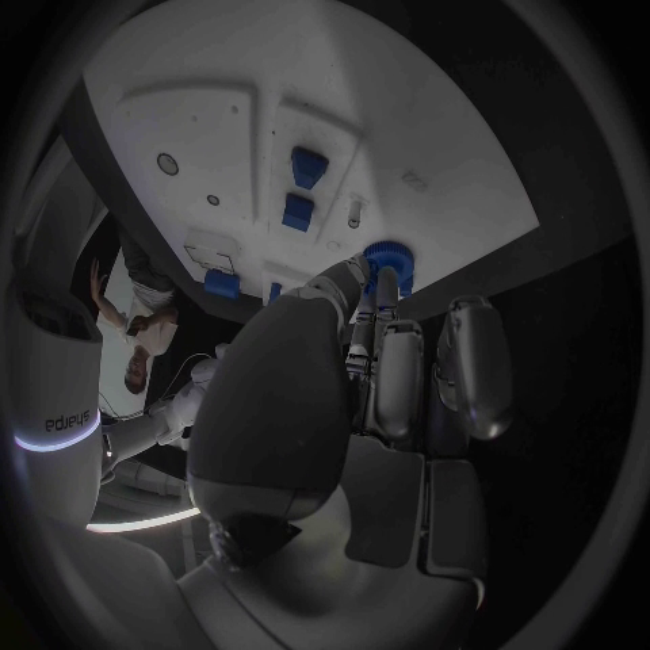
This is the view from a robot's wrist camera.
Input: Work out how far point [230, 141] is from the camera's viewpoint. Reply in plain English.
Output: Point [230, 141] sits about 3.5 inches away.
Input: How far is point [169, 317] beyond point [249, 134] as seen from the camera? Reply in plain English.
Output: It's 49.5 inches deeper.
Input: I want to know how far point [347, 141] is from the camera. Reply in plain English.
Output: Roughly 3.4 inches.
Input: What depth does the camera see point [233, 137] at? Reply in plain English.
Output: 3.4 inches, roughly.
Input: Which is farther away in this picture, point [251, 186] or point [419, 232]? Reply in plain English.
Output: My answer is point [419, 232].
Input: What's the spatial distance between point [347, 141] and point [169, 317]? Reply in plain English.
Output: Somewhere around 76.6 inches.
